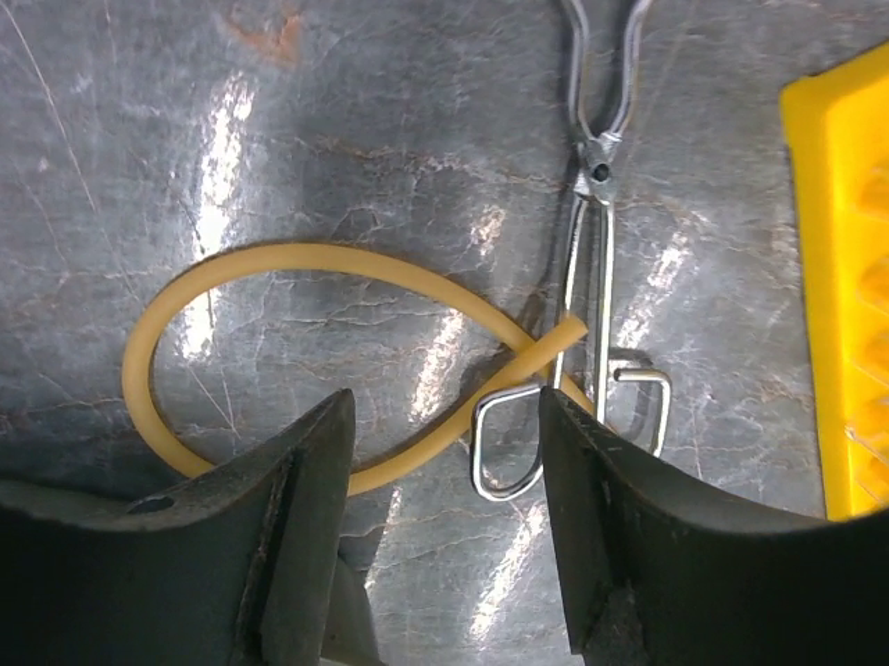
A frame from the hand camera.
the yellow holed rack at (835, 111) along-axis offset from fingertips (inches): 2.6
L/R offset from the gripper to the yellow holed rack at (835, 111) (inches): 4.3 right
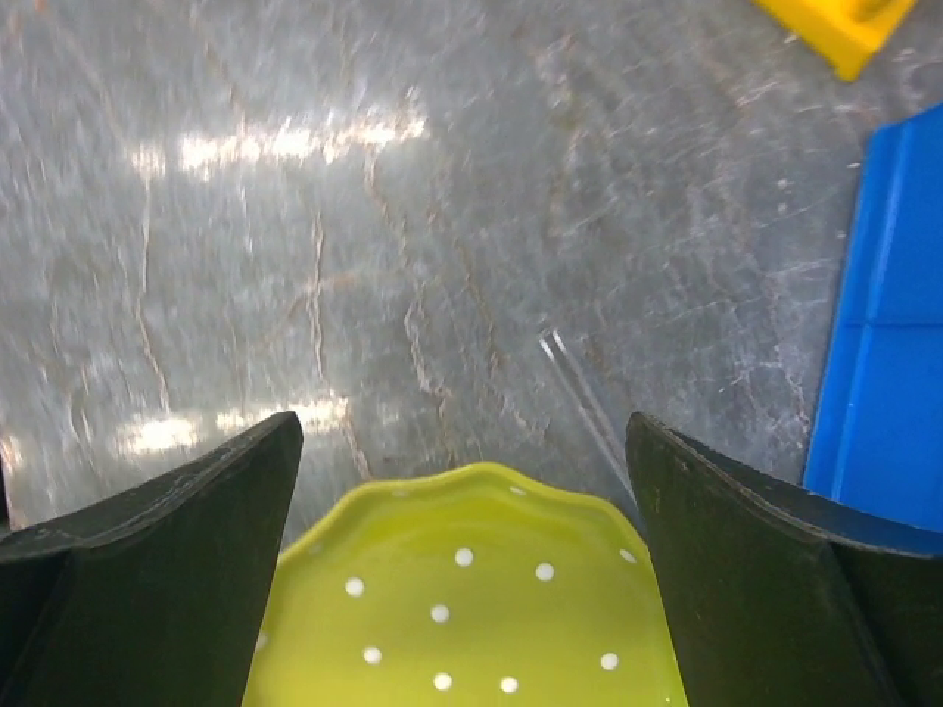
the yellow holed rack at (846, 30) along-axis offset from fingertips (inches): 6.6
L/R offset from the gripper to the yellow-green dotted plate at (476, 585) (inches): 0.2 right
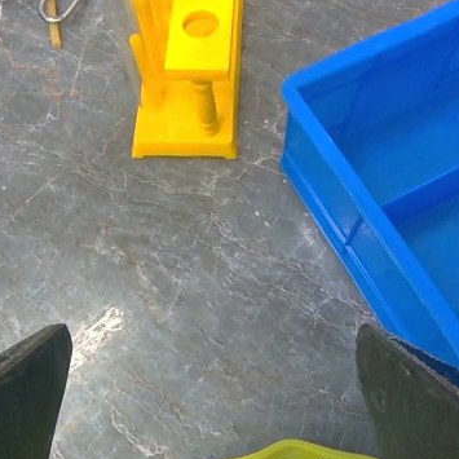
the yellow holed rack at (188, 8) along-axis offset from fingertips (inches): 9.6
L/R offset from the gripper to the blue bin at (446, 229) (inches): 6.3 right
